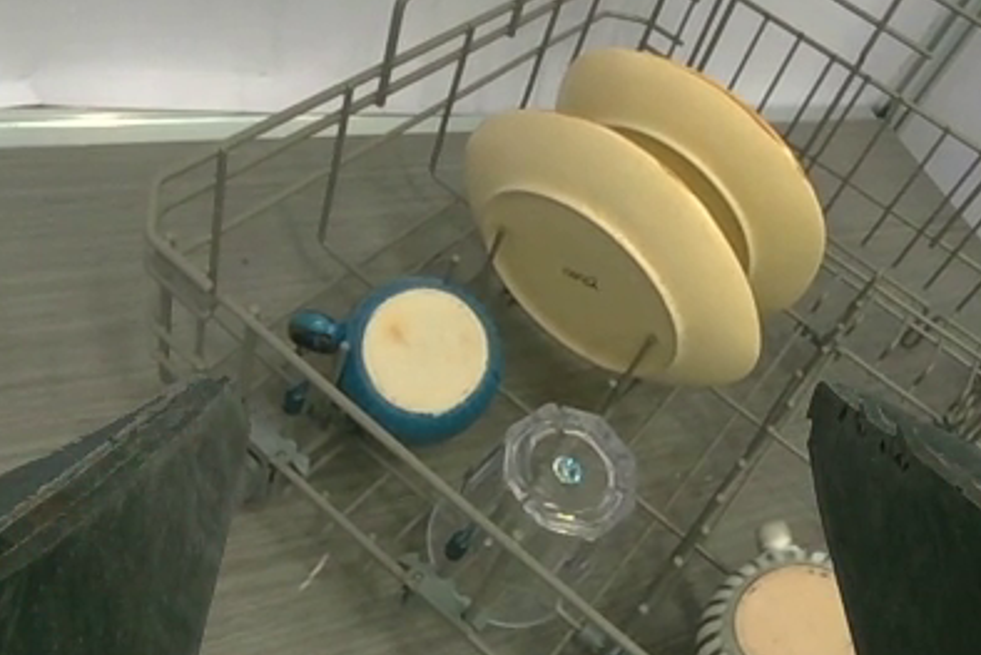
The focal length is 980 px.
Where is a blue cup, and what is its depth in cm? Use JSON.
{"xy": [422, 347], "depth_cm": 47.5}
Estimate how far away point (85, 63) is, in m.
0.649
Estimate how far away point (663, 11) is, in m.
0.792
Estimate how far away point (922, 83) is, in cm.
100.4
